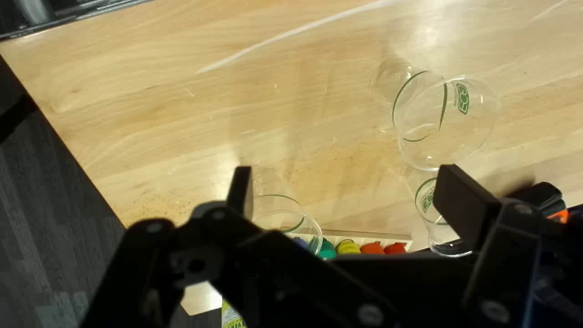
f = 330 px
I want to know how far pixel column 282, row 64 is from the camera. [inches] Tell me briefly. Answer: The depth of pixel column 282, row 64 is 14.5in.
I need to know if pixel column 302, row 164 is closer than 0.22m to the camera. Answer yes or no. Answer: no
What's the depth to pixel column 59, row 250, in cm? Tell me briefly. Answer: Pixel column 59, row 250 is at a depth of 146.5cm.
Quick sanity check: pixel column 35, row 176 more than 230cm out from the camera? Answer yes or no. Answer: no
